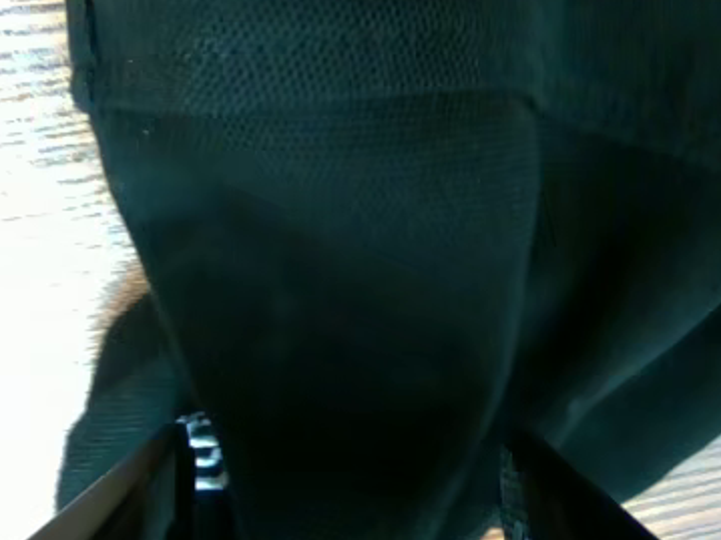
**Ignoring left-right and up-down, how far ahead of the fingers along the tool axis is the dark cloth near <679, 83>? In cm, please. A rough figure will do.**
The dark cloth near <679, 83> is 4 centimetres ahead.

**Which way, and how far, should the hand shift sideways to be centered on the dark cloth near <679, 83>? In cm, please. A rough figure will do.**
Something like 6 centimetres right.

